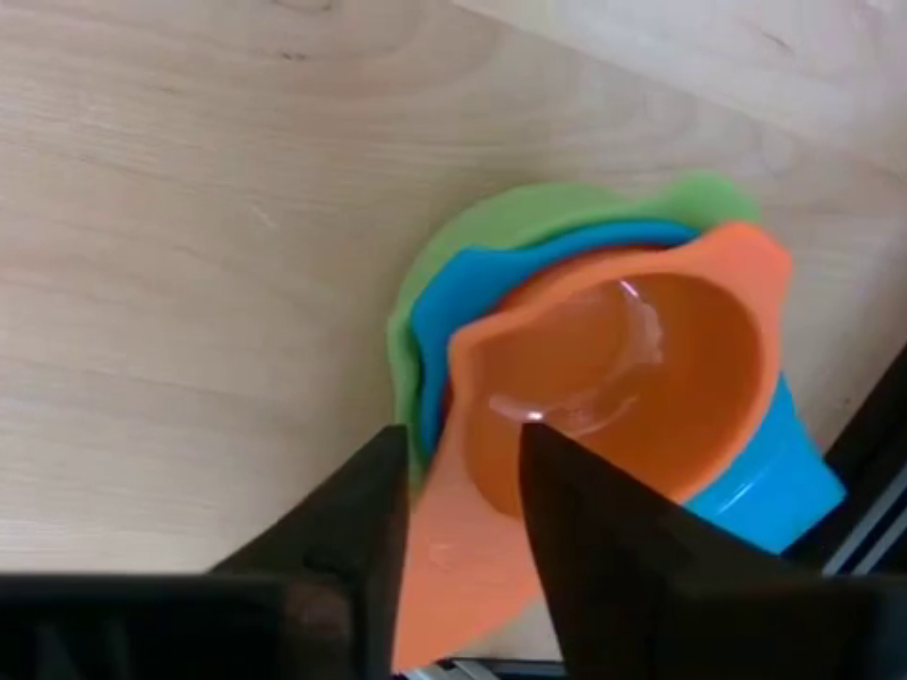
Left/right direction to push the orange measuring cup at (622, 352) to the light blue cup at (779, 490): right.
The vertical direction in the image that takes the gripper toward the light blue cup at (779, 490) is down.
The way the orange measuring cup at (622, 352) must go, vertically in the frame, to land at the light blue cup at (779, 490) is down.
